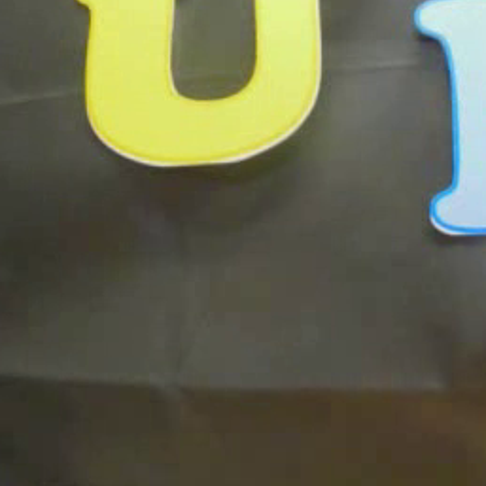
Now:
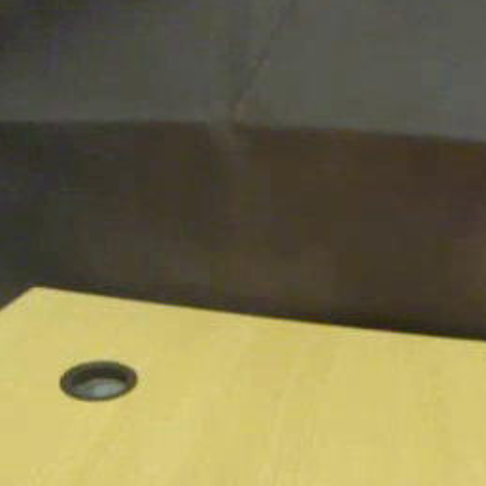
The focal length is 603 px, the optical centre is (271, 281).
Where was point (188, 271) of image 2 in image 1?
[160, 484]
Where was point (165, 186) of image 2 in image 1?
[136, 425]
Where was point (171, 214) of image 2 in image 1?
[143, 445]
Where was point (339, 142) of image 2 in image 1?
[254, 394]
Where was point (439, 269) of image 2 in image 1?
[339, 476]
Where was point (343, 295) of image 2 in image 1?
out of view
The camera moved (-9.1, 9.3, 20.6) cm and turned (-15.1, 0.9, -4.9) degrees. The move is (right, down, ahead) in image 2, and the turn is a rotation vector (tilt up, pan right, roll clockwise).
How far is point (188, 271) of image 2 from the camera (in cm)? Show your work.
Match in image 1: (160, 484)
Lens distortion: too large to triangulate
Depth by eye ≈ 56.0 cm
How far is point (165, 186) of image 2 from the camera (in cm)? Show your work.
Match in image 1: (136, 425)
Lens distortion: too large to triangulate
Depth by eye ≈ 53.5 cm
